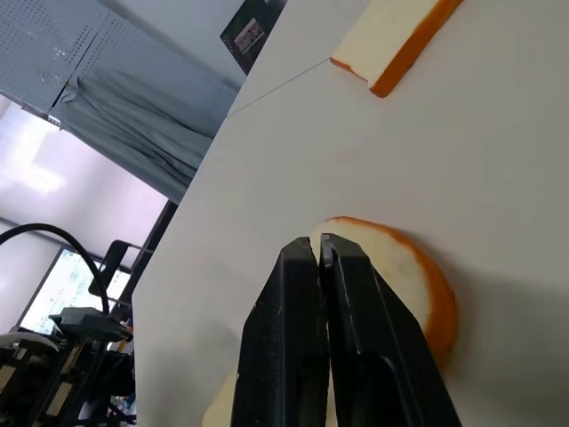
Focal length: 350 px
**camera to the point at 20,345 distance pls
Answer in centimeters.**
21.5

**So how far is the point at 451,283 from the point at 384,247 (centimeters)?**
2.8

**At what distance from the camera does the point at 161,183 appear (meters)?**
1.145

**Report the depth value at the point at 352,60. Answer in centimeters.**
24.4

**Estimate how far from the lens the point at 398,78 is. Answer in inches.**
8.3

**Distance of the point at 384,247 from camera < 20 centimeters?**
yes

